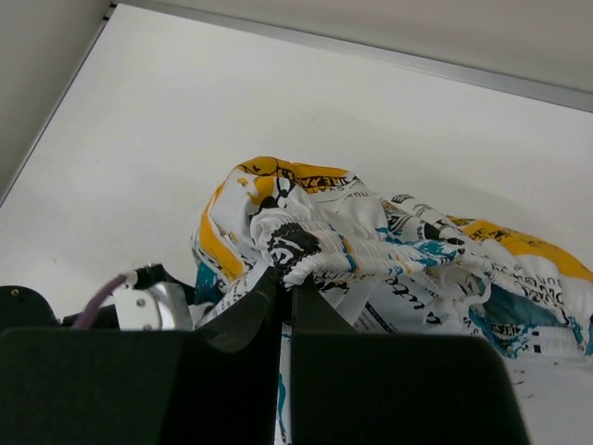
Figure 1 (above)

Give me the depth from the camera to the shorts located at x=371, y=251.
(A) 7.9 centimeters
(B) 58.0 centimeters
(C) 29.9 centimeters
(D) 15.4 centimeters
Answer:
(D)
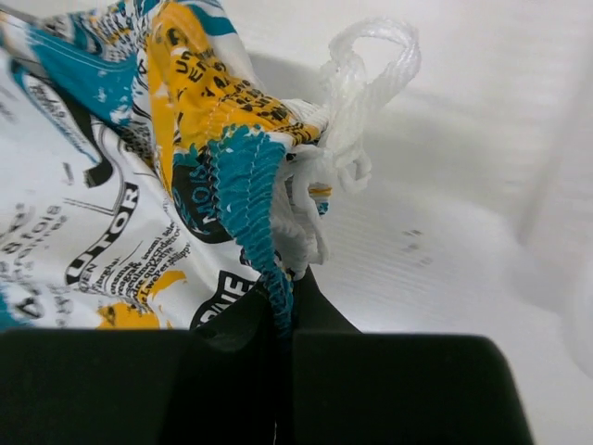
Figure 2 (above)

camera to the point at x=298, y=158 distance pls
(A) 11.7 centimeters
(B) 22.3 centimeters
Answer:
(A)
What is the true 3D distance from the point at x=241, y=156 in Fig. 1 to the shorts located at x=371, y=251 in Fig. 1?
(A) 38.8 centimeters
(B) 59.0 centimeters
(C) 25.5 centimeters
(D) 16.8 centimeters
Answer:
(A)
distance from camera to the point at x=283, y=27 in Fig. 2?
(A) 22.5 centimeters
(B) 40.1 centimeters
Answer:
(A)
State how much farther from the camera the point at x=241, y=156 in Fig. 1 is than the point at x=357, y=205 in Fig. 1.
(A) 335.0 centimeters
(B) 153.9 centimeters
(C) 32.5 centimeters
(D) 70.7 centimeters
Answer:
(C)
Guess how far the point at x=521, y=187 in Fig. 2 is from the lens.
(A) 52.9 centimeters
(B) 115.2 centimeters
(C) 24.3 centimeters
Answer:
(C)
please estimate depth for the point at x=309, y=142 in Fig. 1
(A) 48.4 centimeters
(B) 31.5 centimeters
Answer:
(A)
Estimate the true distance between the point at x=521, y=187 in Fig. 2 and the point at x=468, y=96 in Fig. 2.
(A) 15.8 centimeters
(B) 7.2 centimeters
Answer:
(B)
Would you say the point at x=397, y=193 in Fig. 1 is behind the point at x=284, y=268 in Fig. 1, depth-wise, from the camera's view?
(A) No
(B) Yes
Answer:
(B)
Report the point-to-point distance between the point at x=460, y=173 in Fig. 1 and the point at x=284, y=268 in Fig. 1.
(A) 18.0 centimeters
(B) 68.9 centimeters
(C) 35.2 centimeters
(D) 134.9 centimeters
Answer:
(C)
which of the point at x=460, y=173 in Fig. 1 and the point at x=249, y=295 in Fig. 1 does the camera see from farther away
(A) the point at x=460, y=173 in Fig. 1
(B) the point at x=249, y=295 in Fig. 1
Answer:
(A)
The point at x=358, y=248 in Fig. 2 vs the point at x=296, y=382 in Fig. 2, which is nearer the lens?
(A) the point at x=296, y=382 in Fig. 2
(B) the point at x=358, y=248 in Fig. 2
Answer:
(A)
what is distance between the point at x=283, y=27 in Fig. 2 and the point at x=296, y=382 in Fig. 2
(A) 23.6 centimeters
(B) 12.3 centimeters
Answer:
(A)
